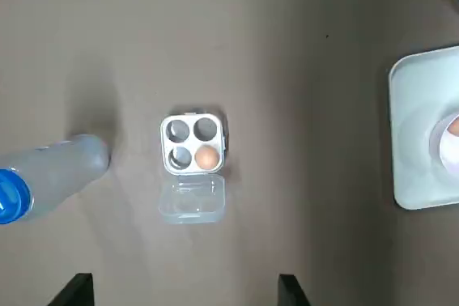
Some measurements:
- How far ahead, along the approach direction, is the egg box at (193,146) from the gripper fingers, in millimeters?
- ~393mm
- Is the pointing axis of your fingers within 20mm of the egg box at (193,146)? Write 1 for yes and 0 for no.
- 0
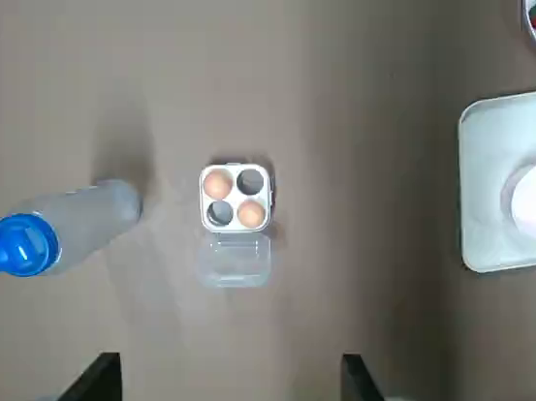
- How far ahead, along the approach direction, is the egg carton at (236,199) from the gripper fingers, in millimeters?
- ~422mm
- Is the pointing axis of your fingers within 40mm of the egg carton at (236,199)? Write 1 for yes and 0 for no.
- 0
